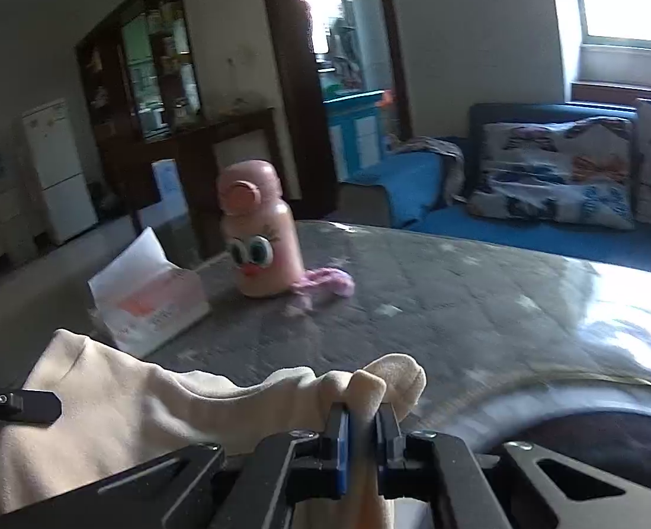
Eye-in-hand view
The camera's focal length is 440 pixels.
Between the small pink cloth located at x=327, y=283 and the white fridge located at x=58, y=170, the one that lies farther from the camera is the white fridge.
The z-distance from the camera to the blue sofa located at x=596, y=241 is 1.17 m.
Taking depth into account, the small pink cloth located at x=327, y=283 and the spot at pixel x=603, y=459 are 0.32 m apart.
